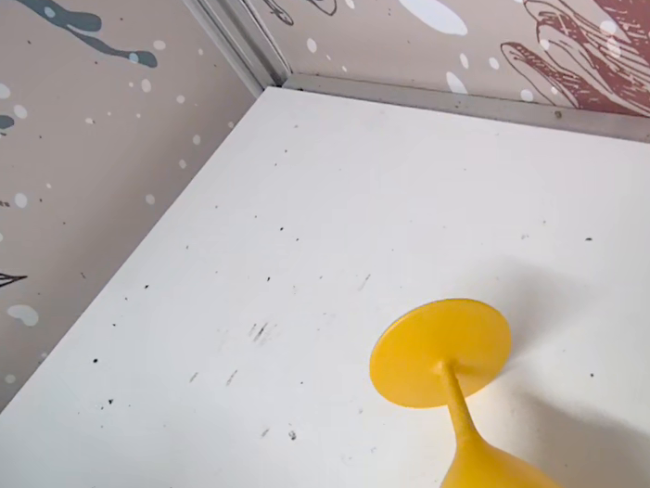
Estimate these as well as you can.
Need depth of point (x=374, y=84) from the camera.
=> Approximately 628 mm.
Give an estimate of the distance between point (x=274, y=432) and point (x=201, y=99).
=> Approximately 431 mm.
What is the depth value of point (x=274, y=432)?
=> Approximately 401 mm.
